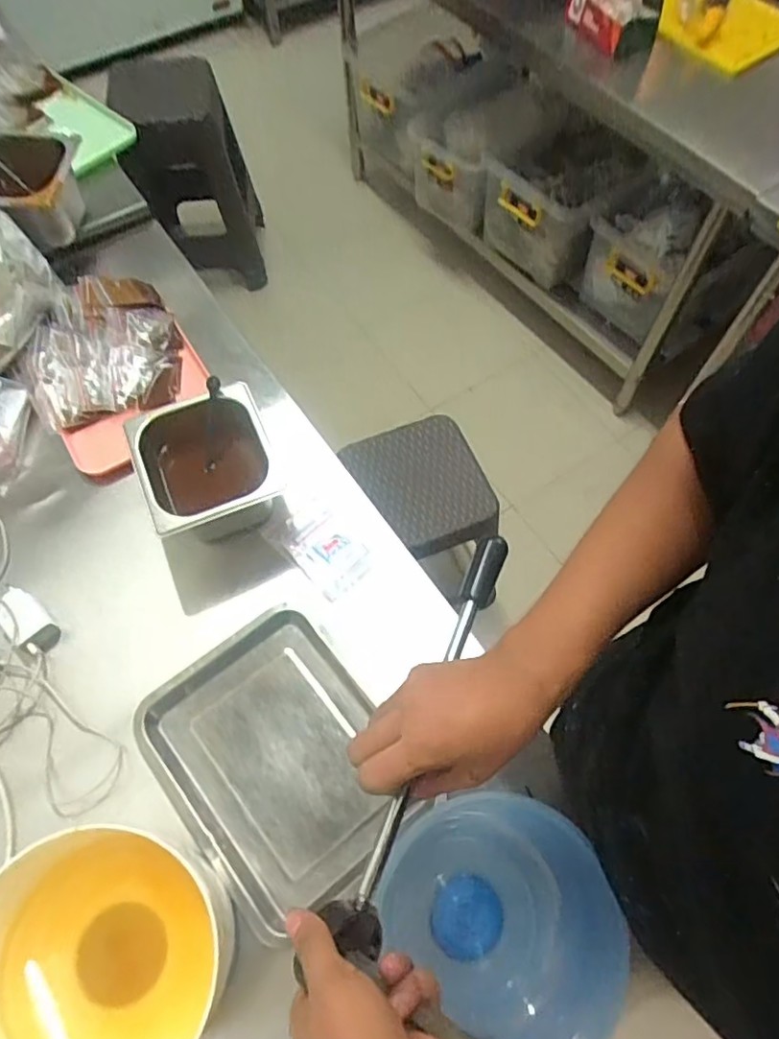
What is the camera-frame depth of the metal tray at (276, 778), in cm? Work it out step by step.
Edge pixels: (199, 659), (354, 891)
True span across the line of sight ≈ 31.8 cm
Span in pixels = √((354 - 199)² + (891 - 659)²) = 279 px
Focal length ≈ 610 px
Depth = focal length × true span / span in pixels = 610 × 31.8 / 279 = 69.5 cm
